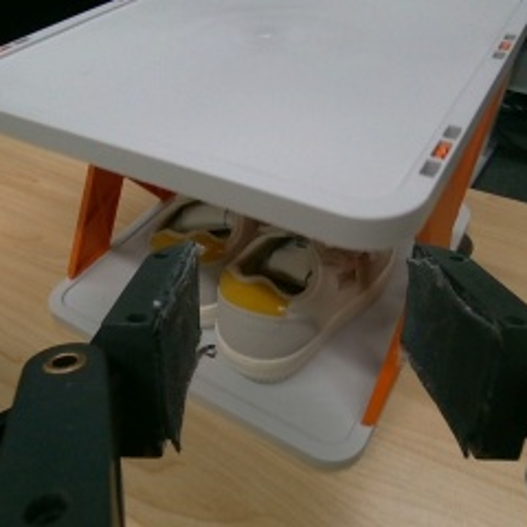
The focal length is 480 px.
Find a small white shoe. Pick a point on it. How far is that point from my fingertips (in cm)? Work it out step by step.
Where the fingertips would meet: pixel (302, 291), depth ≈ 11.2 cm
Small white shoe: pixel (299, 284), depth ≈ 27.6 cm
Ahead = object depth − fingertip depth = 27.6 − 11.2 = 16.4 cm
Right of the fingertips ≈ 1.1 cm
Down from the fingertips ≈ 0.6 cm
Total distance = √(ahead² + right² + down²) = √(16.4² + 1.1² + 0.6²) = 16.4 cm
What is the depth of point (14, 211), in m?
0.436
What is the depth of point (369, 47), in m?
0.242
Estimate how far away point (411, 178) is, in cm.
15.3
